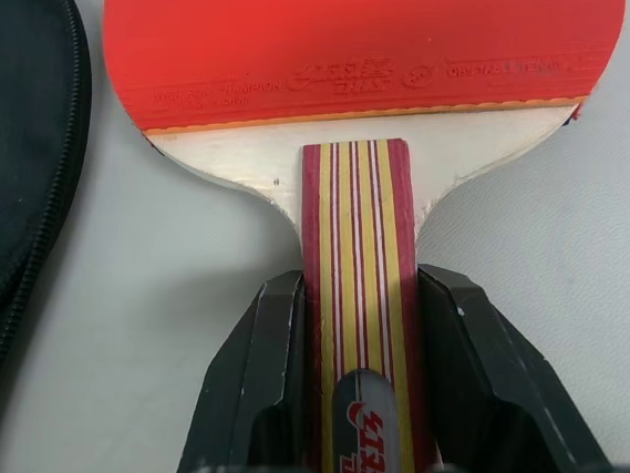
- Of the spot at [84, 153] and the spot at [461, 459], which sits deeper in the scene?
- the spot at [84, 153]
- How far is the spot at [34, 328] from me, looking through this camera, in cm?
- approx. 11.2cm
- I'd like the distance from the camera to the spot at [65, 458]. (Unit: cm)
- approx. 10.4cm
- How far is the spot at [230, 93] from me, looking through this camera, in cm?
- approx. 11.1cm
- Please report the distance between the lens and the spot at [476, 340]. (Unit: cm)
- approx. 6.6cm
- What is the direct line distance between the spot at [461, 459] and the spot at [84, 153], in cm?
- approx. 12.5cm
